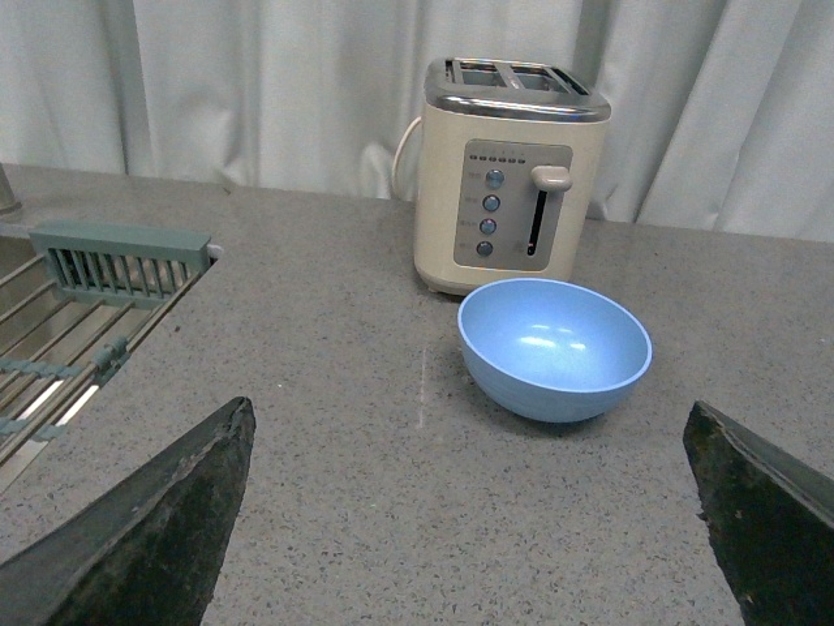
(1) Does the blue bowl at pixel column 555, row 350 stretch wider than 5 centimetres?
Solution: Yes.
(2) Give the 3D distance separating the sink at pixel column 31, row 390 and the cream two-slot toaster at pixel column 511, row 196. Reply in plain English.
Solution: I'd say 47.1 centimetres.
